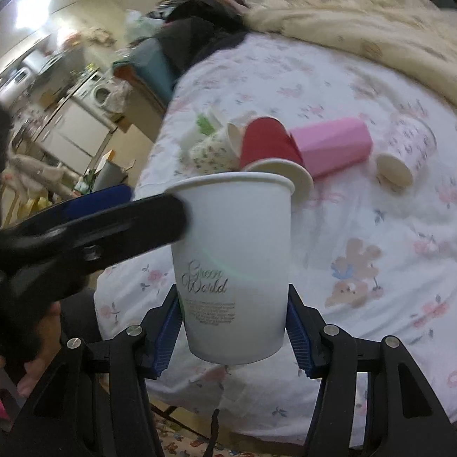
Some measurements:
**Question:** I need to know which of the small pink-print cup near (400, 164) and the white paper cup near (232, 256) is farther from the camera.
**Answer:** the small pink-print cup

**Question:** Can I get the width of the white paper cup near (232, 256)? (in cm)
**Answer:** 5.2 centimetres

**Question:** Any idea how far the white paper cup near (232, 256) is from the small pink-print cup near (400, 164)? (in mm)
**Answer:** 210 millimetres

